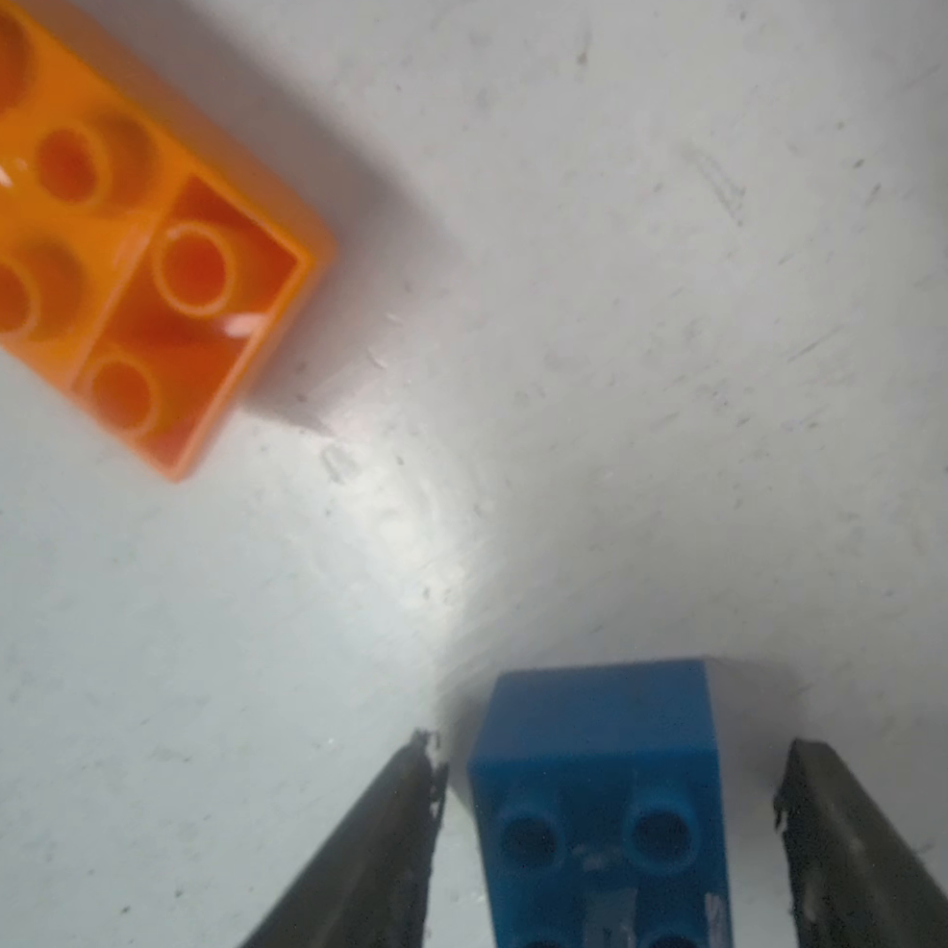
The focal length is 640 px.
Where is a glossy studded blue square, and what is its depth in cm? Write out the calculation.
Pixel: (594, 761)
Edges: (478, 824), (721, 807)
Size in the image = √((721 − 478)² + (824 − 807)²) = 244 px
Real size ≈ 3.0 cm
Depth = focal length × real size ÷ size in the image = 640 × 3.0 ÷ 244 = 7.9 cm
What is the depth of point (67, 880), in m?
0.108
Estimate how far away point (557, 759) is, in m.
0.080
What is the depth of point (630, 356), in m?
0.088
